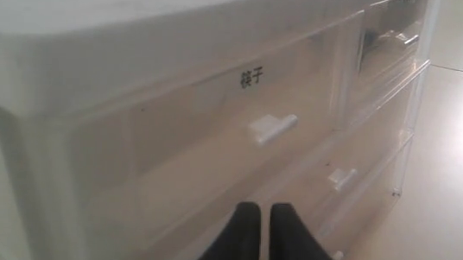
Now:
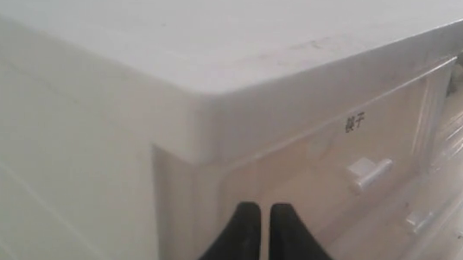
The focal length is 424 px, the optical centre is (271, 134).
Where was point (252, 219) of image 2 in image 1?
on the gripper
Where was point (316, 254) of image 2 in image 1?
on the gripper
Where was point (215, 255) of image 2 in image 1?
on the gripper
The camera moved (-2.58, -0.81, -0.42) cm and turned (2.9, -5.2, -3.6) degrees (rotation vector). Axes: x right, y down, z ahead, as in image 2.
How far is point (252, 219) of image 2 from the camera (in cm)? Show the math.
Match in image 1: it moves with the camera, so can't triangulate
Estimated depth ≈ 10.5 cm
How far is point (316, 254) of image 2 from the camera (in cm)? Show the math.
Match in image 1: it moves with the camera, so can't triangulate
Estimated depth ≈ 8.3 cm
